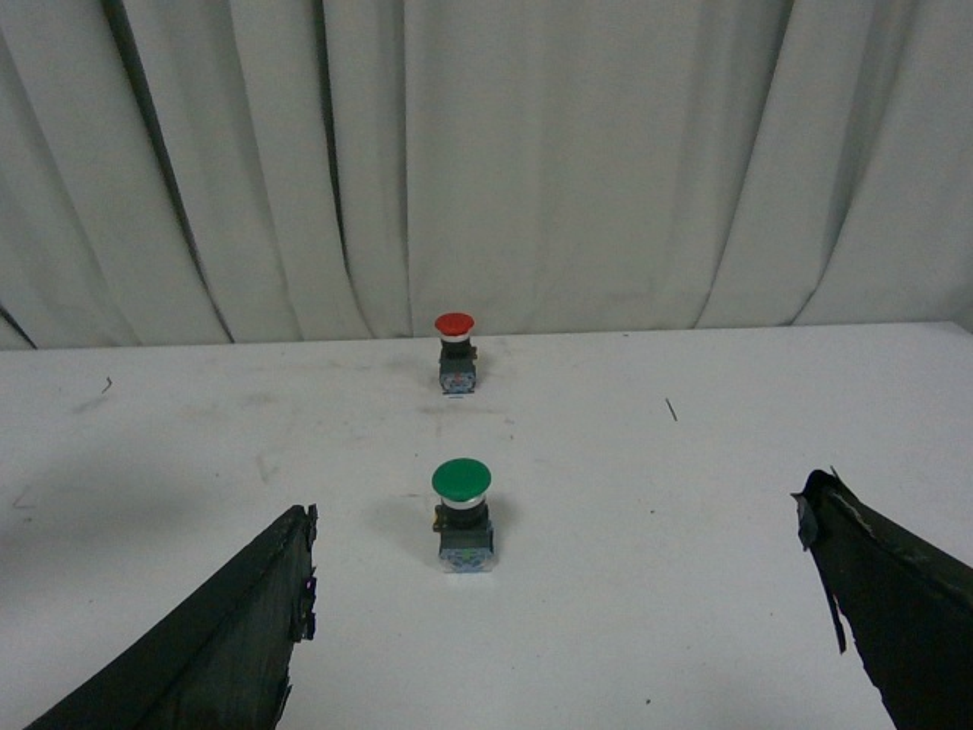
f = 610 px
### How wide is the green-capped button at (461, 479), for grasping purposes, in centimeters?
3.7 centimeters

